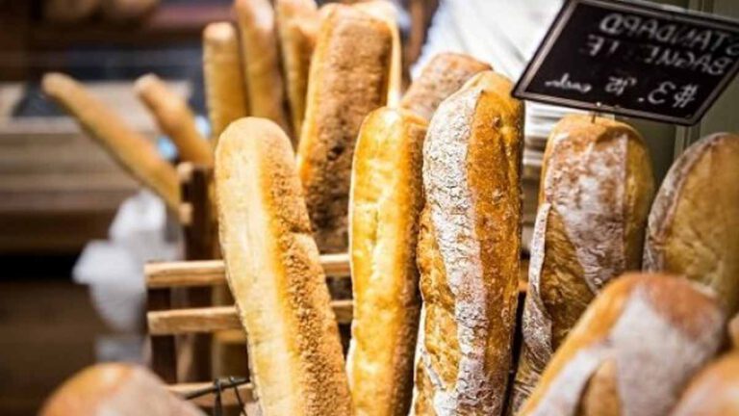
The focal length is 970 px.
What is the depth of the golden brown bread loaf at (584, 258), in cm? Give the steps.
Edges: (562, 117), (517, 411)
Physical size ~ 23.3 cm
Size in the image = sqrt((562 - 517)**2 + (411 - 117)**2) = 297 px
Distance from the camera = focal length * physical size / size in the image = 970 * 23.3 / 297 = 76.1 cm
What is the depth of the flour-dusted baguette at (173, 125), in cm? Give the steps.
Edges: (145, 74), (208, 166)
Physical size ~ 20.6 cm
Size in the image = sqrt((208 - 145)**2 + (166 - 74)**2) = 112 px
Distance from the camera = focal length * physical size / size in the image = 970 * 20.6 / 112 = 178.4 cm
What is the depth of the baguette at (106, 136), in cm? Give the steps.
Edges: (44, 75), (180, 193)
Physical size ~ 34.8 cm
Size in the image = sqrt((180 - 44)**2 + (193 - 75)**2) = 180 px
Distance from the camera = focal length * physical size / size in the image = 970 * 34.8 / 180 = 187.5 cm
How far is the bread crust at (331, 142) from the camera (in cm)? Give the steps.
Edges: (359, 9), (322, 253)
Physical size ~ 29.0 cm
Size in the image = sqrt((359 - 322)**2 + (253 - 9)**2) = 247 px
Distance from the camera = focal length * physical size / size in the image = 970 * 29.0 / 247 = 113.9 cm
